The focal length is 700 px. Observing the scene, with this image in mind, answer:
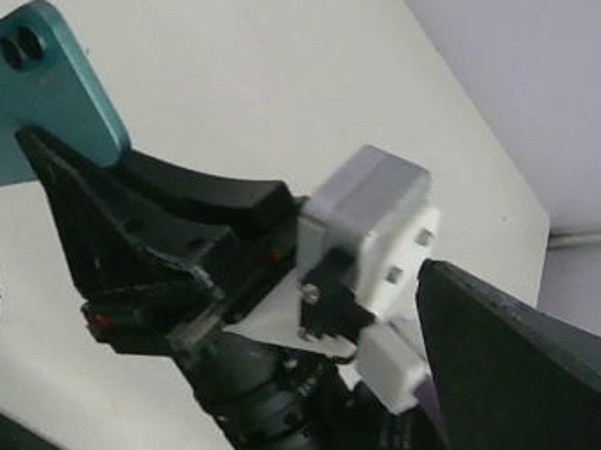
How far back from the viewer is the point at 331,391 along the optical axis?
286mm

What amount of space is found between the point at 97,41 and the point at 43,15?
341 mm

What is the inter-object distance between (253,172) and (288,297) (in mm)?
449

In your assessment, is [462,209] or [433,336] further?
[462,209]

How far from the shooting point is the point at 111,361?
0.541 metres

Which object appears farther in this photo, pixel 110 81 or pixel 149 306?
pixel 110 81

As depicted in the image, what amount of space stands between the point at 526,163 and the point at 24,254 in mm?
850

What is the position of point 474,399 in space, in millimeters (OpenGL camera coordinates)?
(28, -29, -122)

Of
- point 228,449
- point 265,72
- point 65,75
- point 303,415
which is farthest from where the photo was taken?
point 265,72

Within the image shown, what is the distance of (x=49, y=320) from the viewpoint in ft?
1.653

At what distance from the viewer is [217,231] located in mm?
244

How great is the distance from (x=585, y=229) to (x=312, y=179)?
644 millimetres

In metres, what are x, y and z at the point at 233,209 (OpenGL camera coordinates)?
(-0.025, 0.006, -0.254)

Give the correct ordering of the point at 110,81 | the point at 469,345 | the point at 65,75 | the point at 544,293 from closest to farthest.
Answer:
the point at 469,345, the point at 65,75, the point at 110,81, the point at 544,293

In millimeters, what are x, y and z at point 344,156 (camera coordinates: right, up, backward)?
(47, 77, -793)

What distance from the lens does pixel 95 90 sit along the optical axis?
0.817 ft

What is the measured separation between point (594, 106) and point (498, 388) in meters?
0.975

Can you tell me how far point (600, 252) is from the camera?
1186 millimetres

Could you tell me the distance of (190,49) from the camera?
0.637 m

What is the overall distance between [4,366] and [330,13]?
0.534 meters

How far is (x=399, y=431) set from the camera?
25.3 cm

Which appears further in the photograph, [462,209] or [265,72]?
[462,209]

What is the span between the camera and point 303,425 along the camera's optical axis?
27.9 cm
